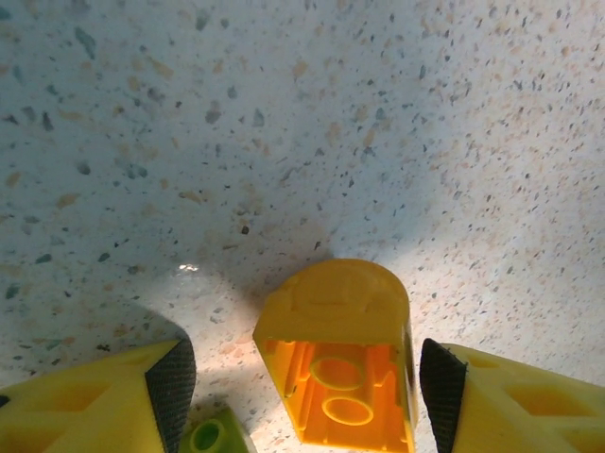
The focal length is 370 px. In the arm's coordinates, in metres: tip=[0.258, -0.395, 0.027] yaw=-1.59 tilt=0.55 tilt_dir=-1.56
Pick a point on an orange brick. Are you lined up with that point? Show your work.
Orange brick: pixel (336, 354)
Spot straight below the gripper: (307, 360)
Error right in the image: about 0.000 m
Error up in the image: about 0.012 m
Image right, in the arm's axes = (cos(yaw), sin(yaw)) = (cos(-1.59), sin(-1.59)) = (-0.019, -1.000)
Image up, in the arm's axes = (-sin(yaw), cos(yaw)) = (1.000, -0.019)
Move = error right * image right + error up * image up = 0.000 * (-0.019, -1.000) + 0.012 * (1.000, -0.019) = (0.012, 0.000) m
New position = tip + move = (0.258, -0.395) + (0.012, 0.000) = (0.270, -0.395) m
Distance to move = sqrt(0.012^2 + 0.000^2) = 0.012 m
Lined up (within 0.02 m)? 0.012 < 0.02, so yes
